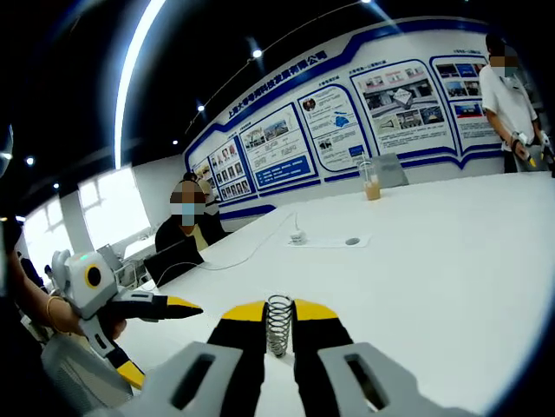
point x=341, y=188 vs point x=179, y=287 nearer:
Point x=179, y=287
point x=197, y=104 vs point x=210, y=174 nearer:
Point x=197, y=104
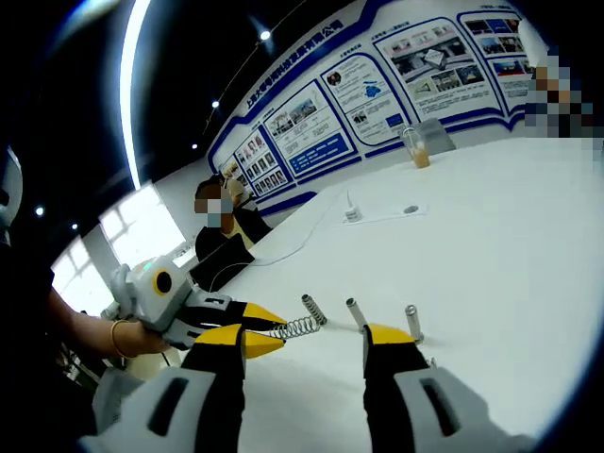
point x=176, y=241 vs point x=317, y=401 nearer:
Point x=317, y=401
point x=431, y=169 vs point x=381, y=234 nearer:
Point x=381, y=234
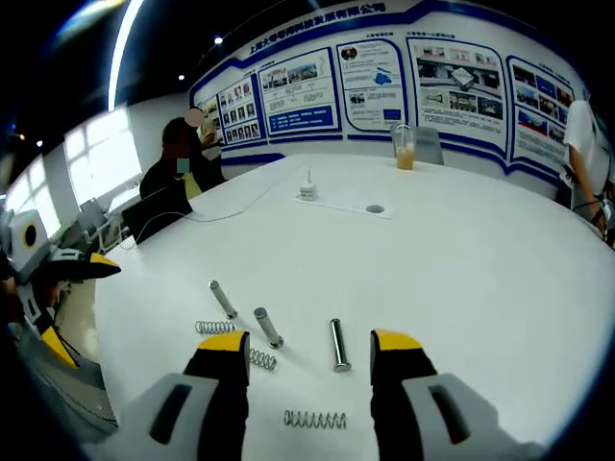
point x=330, y=125 vs point x=192, y=204 nearer:
Point x=192, y=204
point x=223, y=137 vs point x=362, y=112 nearer:
Point x=362, y=112
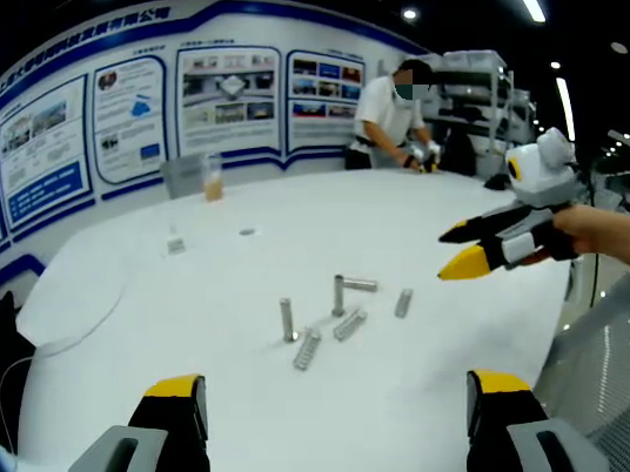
point x=306, y=100 vs point x=390, y=237 nearer:
Point x=390, y=237
point x=478, y=99 vs point x=461, y=193 nearer:
Point x=461, y=193
